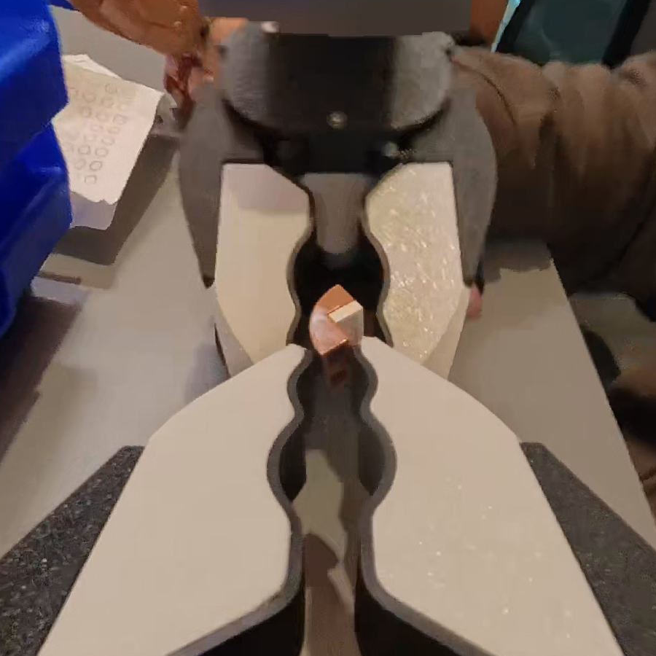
The point at (x=133, y=206) is farther from the camera than the point at (x=99, y=339) by 75 millimeters.
The point at (x=367, y=216) is farther from the camera than the point at (x=44, y=525) by 99 millimeters.
The camera's distance to the point at (x=643, y=272) comes out to 415 millimeters.
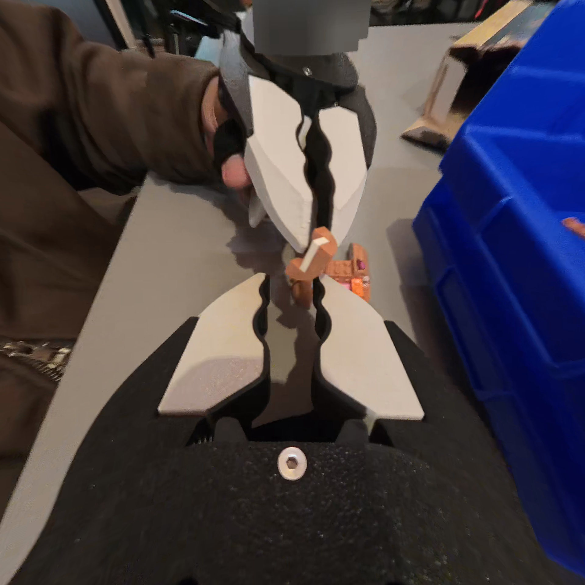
The point at (x=171, y=254) is farther from the camera than the point at (x=303, y=493) by 186 millimeters.
The point at (x=419, y=238) is farther from the camera than the point at (x=451, y=535) by 159 millimeters.
The camera's distance to the point at (x=339, y=353) comes out to 80 millimeters.
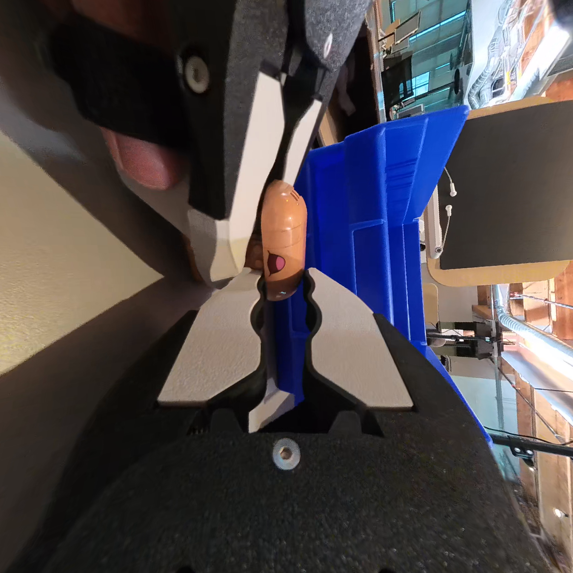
The point at (x=449, y=129) is farther from the camera than the point at (x=180, y=494) by 123 millimeters.
The camera's distance to the point at (x=379, y=135) comes out to 158 millimeters.
